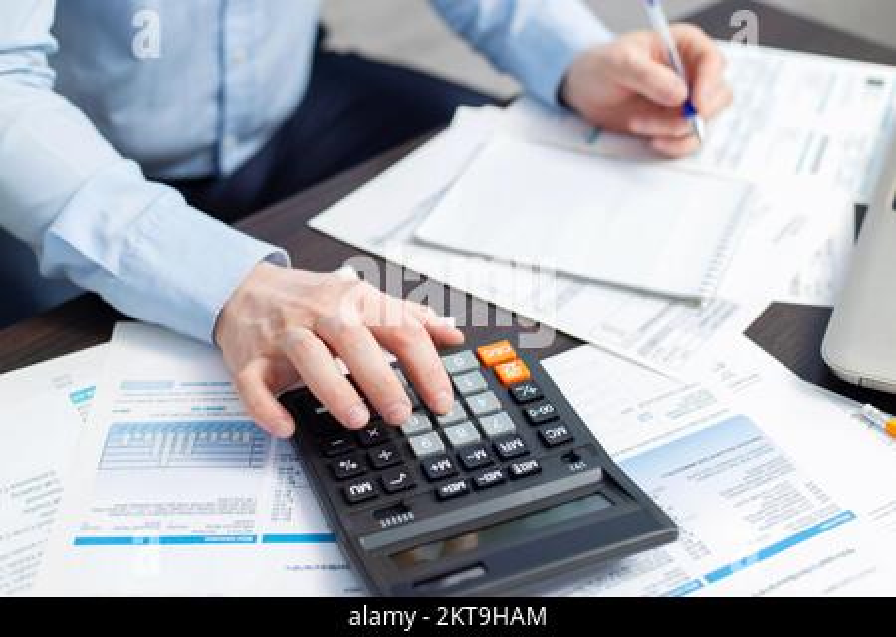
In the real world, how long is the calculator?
About 0.186 m

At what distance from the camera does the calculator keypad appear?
About 0.891 m

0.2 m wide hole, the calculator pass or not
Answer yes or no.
Yes

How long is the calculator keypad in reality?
About 0.121 m

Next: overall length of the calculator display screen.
About 0.112 m

